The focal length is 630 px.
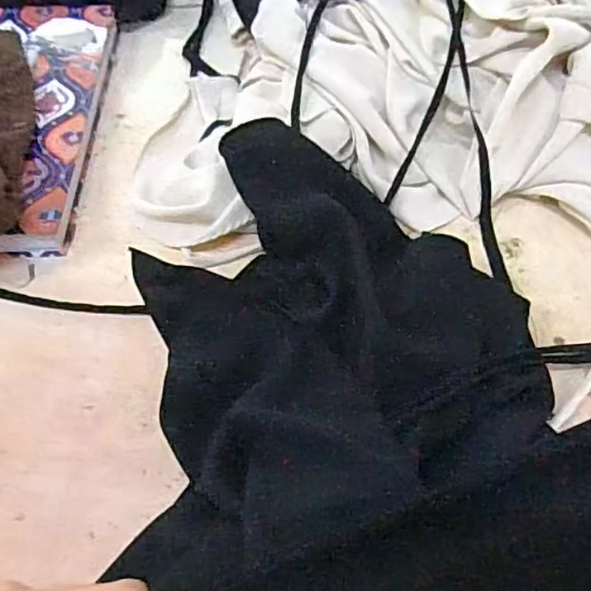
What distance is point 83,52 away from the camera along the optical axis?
0.613 meters

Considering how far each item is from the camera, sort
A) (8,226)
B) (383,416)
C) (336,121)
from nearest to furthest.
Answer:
(383,416) → (8,226) → (336,121)

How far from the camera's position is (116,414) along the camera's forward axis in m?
0.419

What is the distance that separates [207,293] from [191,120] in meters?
0.219

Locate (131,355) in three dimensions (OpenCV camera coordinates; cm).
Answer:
(-11.3, 4.4, 44.2)

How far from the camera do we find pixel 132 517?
0.383m

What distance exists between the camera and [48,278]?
490 mm

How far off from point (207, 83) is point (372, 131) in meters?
0.173

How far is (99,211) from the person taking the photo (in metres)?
0.529

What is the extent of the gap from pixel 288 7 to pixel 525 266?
30.5 cm

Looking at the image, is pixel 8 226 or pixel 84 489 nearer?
pixel 84 489

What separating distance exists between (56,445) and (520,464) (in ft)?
0.962

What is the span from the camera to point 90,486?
394mm

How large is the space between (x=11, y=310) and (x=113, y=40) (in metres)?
0.316

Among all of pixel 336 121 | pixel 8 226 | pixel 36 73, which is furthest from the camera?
pixel 36 73

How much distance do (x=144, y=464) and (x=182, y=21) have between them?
1.572ft

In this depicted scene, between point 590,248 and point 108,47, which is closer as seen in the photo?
point 590,248

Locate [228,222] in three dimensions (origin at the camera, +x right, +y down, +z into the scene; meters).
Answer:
(-0.049, -0.053, 0.491)

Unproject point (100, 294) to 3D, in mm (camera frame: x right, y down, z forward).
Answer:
(-143, 2, 474)

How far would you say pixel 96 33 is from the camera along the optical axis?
0.631 m

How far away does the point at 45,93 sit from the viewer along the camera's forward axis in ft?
1.896

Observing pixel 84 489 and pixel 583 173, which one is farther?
pixel 583 173

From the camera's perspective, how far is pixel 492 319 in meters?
0.429
